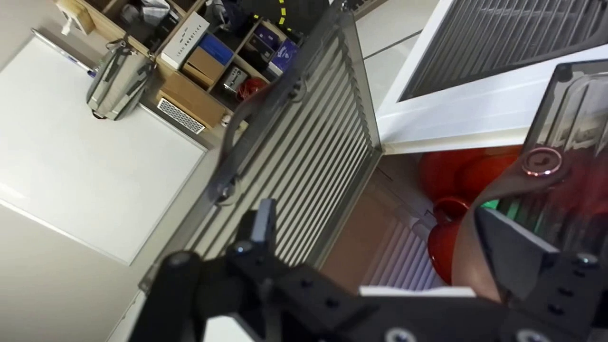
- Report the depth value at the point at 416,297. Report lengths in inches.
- It's about 4 inches away.
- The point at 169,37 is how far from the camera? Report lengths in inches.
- About 72 inches from the camera.
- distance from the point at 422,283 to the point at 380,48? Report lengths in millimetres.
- It's about 1029 millimetres.
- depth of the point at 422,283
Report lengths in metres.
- 0.46 metres, roughly.
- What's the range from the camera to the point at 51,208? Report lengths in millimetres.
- 1926 millimetres from the camera.
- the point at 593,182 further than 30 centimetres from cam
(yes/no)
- No
